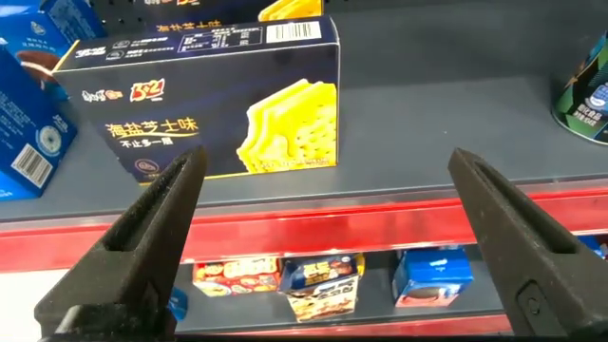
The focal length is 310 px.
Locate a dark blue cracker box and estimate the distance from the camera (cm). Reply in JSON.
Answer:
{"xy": [210, 104], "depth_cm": 18.9}

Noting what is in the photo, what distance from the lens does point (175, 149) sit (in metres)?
0.215

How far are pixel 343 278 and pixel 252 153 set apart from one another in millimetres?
285

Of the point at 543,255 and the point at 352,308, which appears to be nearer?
the point at 543,255

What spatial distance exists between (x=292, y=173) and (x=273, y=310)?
15.70 inches

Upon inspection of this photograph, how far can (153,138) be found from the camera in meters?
0.205

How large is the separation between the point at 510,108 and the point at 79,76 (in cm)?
32.3

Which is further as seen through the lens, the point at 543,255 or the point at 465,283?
the point at 465,283

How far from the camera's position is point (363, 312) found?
21.45 inches

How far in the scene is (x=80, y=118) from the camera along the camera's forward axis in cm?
29.7

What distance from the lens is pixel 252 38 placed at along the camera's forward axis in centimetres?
17.3

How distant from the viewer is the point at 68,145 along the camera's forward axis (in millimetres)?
274

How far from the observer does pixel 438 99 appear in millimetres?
285

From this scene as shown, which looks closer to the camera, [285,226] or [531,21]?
[285,226]

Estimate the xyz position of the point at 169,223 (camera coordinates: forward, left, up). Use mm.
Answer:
(91, 39, -14)

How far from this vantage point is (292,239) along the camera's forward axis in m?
0.234

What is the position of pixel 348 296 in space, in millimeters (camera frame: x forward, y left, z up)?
(491, -71, -192)

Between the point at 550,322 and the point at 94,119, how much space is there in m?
0.232
